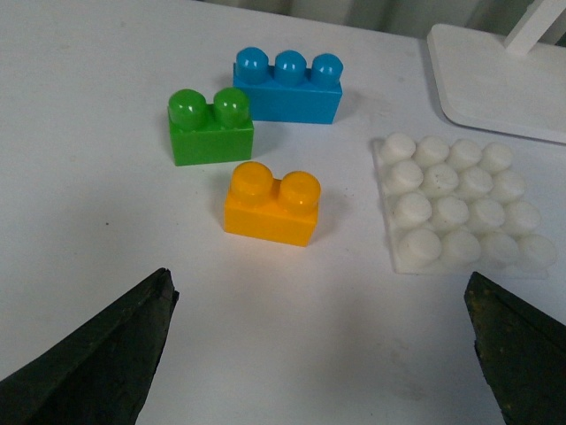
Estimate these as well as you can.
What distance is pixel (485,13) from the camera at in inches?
18.3 inches
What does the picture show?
Three toy bricks and a white bumpy sheet sit on a pale surface, with two dark gripper fingers at the bottom edge.
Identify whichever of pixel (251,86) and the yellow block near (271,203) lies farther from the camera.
pixel (251,86)
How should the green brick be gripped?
By its opposite sides, gently.
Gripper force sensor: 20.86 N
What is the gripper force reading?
The gripper force reading is 20.86 N.
